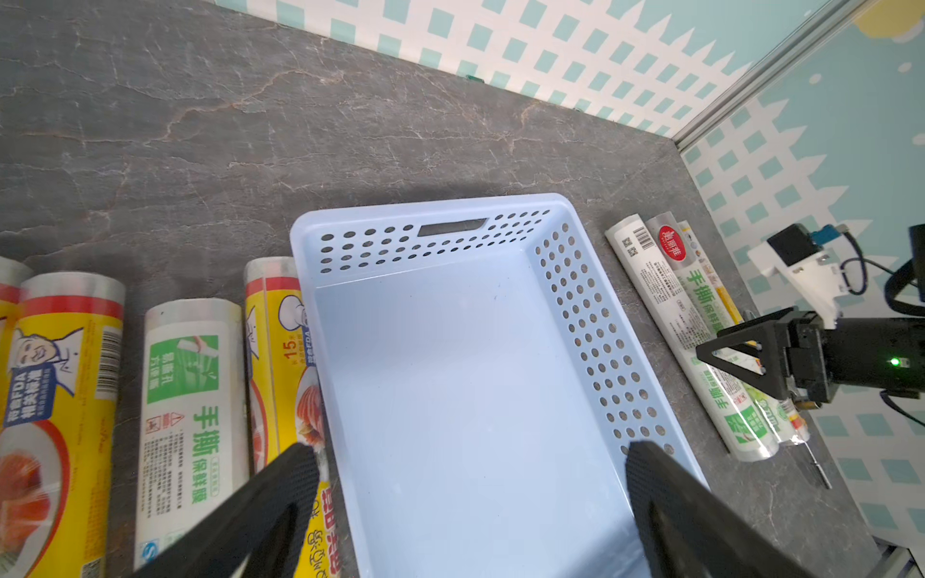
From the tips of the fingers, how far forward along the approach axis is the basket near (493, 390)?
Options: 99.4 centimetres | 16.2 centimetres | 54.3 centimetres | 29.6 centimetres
16.2 centimetres
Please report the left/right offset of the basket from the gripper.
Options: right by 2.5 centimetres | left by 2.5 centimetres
right by 2.5 centimetres
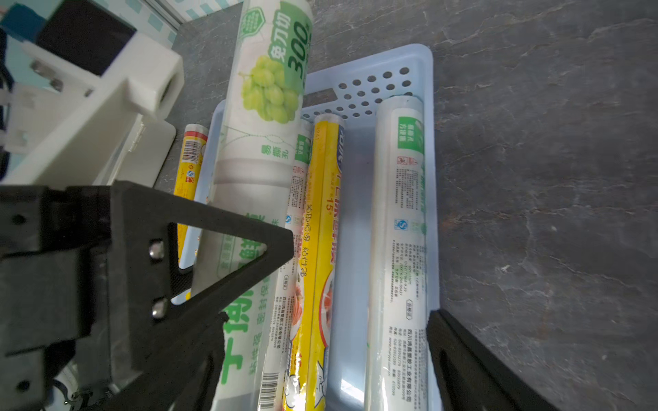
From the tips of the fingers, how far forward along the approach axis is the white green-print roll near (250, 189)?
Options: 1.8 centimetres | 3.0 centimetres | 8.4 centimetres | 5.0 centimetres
5.0 centimetres
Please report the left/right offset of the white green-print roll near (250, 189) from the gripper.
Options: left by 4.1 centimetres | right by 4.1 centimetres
left by 4.1 centimetres
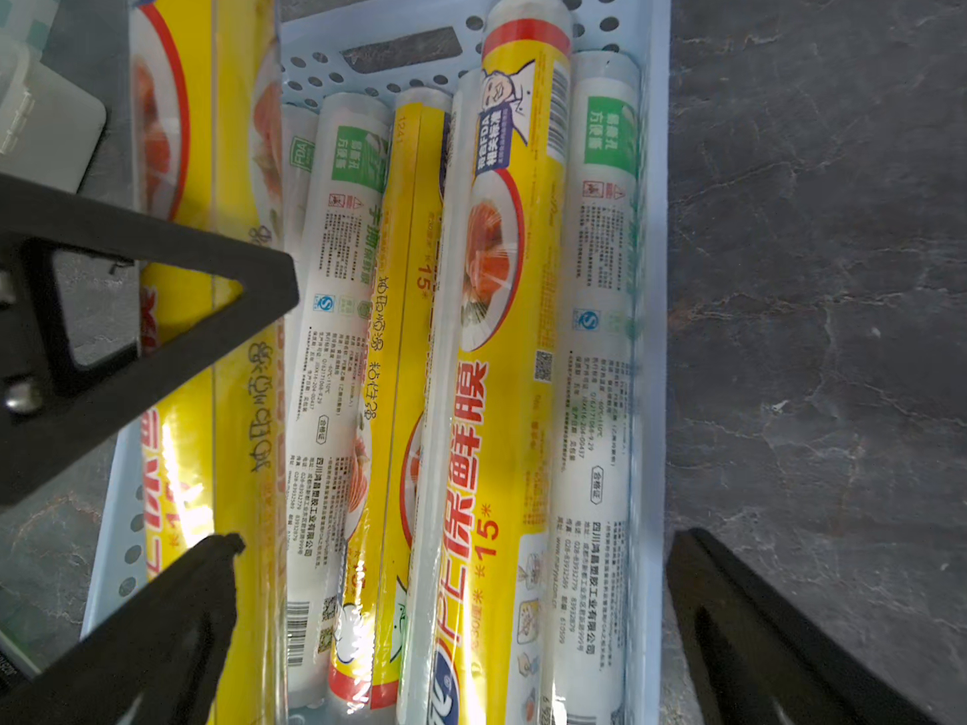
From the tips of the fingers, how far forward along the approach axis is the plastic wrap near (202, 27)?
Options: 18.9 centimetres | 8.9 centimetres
8.9 centimetres
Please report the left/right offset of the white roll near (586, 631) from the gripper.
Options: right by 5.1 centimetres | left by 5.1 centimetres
right by 5.1 centimetres
